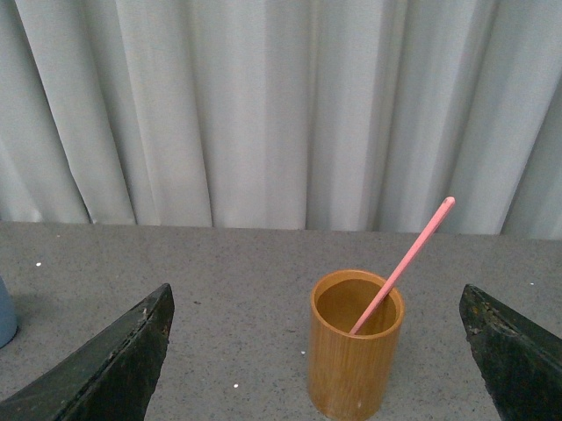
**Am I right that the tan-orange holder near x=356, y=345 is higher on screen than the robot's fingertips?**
No.

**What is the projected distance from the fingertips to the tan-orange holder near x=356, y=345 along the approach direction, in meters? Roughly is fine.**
Something like 0.12 meters.

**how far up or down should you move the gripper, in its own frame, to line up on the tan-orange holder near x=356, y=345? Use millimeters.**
Move 163 millimeters down.

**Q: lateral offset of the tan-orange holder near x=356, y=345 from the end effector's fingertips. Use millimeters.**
52 millimeters to the right, roughly.

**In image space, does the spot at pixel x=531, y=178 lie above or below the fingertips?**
In the picture, the spot at pixel x=531, y=178 is above the fingertips.

